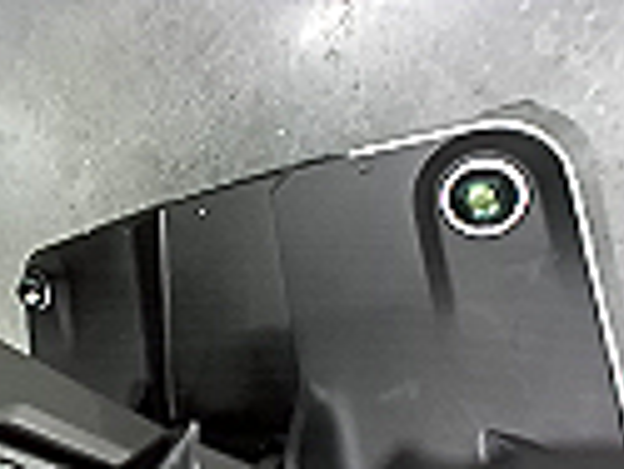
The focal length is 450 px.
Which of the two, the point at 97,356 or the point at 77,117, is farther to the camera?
the point at 77,117

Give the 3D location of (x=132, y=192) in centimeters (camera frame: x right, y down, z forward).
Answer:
(-34.4, -8.1, 84.0)

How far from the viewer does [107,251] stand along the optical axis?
507mm

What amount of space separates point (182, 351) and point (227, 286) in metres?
0.094

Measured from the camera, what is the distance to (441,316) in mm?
330

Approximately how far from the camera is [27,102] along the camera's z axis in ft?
3.078

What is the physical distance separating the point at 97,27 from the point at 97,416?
798mm

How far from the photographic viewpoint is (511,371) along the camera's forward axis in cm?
31.2

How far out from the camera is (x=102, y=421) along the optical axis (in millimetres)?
269

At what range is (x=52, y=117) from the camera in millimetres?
910

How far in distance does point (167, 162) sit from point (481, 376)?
0.648 metres

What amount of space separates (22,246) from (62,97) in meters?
0.379

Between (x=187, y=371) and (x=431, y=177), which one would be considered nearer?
(x=431, y=177)

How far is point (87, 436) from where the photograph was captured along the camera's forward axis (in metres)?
0.252

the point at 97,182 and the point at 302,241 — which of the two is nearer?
the point at 302,241

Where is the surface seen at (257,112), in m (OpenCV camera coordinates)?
(-0.087, -0.193, 0.708)

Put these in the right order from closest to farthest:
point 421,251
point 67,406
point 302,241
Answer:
point 67,406, point 421,251, point 302,241

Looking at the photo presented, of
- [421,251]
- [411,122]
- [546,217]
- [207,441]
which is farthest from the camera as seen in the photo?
[411,122]

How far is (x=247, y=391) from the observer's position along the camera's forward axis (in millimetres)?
441

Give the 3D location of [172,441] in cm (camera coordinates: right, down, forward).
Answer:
(-3.6, 5.3, 11.2)

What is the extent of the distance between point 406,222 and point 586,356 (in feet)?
0.459

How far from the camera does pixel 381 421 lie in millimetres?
348

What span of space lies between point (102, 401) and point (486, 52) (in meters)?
0.559
